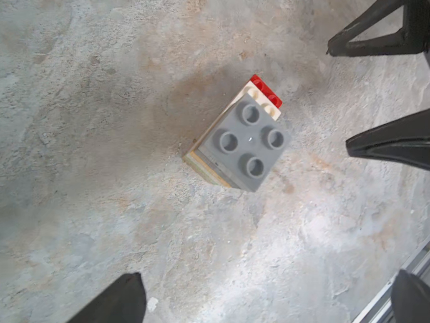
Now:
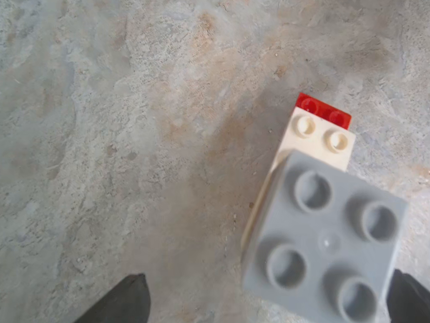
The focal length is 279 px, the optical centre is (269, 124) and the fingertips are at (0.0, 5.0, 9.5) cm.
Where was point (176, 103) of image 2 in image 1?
[158, 45]
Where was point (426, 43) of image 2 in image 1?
[346, 77]
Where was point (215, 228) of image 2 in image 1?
[162, 148]
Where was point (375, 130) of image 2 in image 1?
[296, 122]
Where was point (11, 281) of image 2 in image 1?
out of view
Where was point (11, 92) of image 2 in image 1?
out of view
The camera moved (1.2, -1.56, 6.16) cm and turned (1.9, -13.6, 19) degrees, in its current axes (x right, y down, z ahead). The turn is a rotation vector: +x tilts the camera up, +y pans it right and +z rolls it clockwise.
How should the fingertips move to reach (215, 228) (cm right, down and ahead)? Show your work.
In image 1: (162, 148)
Lens distortion: small, but non-square pixels can throw off triangulation
Depth ≈ 16.3 cm
Right of the camera ≈ -3.2 cm
Down from the camera ≈ 5.7 cm
From the fingertips = (right, down, depth) - fingertips = (-3.2, 5.7, 16.3) - (0.0, 5.0, 9.5) = (-3.2, 0.7, 6.8) cm
Between the fingers? no
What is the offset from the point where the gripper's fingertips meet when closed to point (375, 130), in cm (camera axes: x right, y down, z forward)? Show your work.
In image 1: (296, 122)
Lens distortion: small
Corrected for the turn = (296, 122) rotated by (-1.9, 13.6, -19) degrees = (364, 111)
Disparity in y = 111 - 130 = -19 px
Pixels from centre = 111 - 124 = -13 px
Depth = (focal length × move down - pixels from centre × move ahead) / disparity = (279 × (-1.56) - (-13) × 6.16) / (-19) = (-435.24 - (-80.08)) / (-19) = -355.16 / (-19) = 18.7 cm
Right of the camera = (x - centre x) × depth / focal length = (375 - 269) × 18.7 / 279 = 7.1 cm
Down from the camera = (y - centre y) × depth / focal length = (130 - 124) × 18.7 / 279 = 0.4 cm
From the fingertips = (right, down, depth) - fingertips = (7.1, 0.4, 18.7) - (0.0, 5.0, 9.5) = (7.1, -4.6, 9.2) cm
Between the fingers? no
